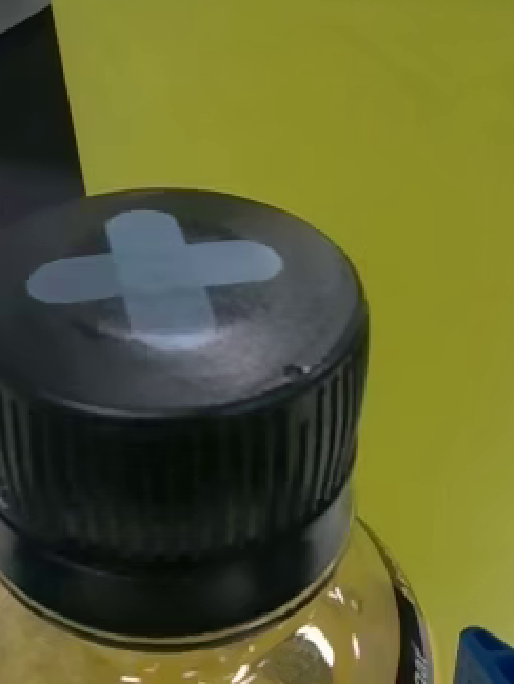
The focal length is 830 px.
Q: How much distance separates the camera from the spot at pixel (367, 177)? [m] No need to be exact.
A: 0.13 m
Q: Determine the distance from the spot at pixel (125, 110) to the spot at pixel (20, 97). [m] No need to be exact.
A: 2.54 m
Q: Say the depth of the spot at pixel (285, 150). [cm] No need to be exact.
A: 14 cm
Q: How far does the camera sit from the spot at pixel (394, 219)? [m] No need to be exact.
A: 0.14 m
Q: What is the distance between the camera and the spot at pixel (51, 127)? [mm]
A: 2338 mm
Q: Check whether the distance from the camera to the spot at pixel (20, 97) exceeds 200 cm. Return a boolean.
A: True
